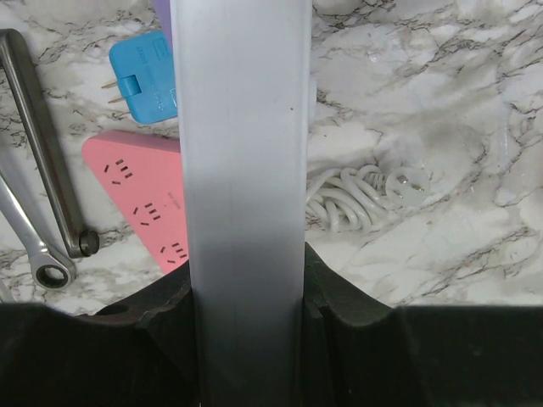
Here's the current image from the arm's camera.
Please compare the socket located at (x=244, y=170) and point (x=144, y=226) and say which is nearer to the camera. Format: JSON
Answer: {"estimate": "socket located at (x=244, y=170)"}
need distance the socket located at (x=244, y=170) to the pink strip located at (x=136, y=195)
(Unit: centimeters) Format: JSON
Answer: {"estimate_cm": 23.0}
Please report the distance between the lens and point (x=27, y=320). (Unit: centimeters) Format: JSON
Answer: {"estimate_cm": 3.4}
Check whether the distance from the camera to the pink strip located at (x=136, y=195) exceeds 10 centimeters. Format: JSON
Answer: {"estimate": true}
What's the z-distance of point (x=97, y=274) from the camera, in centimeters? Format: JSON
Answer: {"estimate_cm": 33.8}
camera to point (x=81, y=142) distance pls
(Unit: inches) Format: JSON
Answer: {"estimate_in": 11.6}
